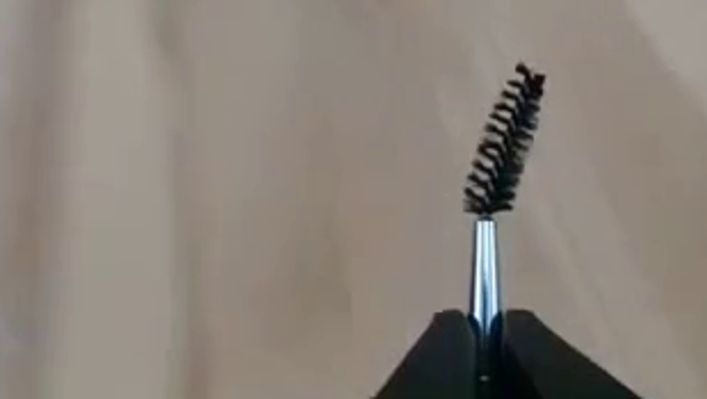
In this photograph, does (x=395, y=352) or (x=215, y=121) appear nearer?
(x=395, y=352)

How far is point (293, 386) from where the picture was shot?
0.212 m

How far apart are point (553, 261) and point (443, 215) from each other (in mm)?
39

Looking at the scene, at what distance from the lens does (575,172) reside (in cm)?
25.0

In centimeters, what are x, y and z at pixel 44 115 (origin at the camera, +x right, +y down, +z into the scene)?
(-11.7, -3.2, 29.1)

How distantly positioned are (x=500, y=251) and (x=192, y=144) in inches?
4.66

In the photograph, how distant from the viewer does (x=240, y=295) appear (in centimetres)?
23.3

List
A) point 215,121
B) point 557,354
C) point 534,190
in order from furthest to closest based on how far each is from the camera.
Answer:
point 215,121 → point 534,190 → point 557,354

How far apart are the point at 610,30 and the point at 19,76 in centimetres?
23.7

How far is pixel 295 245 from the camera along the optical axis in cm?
24.2

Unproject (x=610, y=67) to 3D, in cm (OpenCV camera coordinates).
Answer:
(9.9, -5.1, 27.9)

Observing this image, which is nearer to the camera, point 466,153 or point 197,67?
point 466,153

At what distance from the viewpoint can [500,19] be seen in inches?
11.86

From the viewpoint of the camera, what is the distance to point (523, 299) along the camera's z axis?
22.3cm

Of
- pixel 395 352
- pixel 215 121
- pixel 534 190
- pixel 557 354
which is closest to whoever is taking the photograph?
pixel 557 354

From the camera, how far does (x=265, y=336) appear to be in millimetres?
223

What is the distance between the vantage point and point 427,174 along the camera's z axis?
25.6cm

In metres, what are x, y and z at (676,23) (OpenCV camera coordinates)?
(0.131, -0.071, 0.291)

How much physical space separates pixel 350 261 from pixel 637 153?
0.108 metres

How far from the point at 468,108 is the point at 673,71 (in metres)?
0.081

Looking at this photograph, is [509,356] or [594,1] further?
[594,1]

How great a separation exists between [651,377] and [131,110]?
0.207 meters

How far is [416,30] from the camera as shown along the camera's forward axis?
0.302 metres
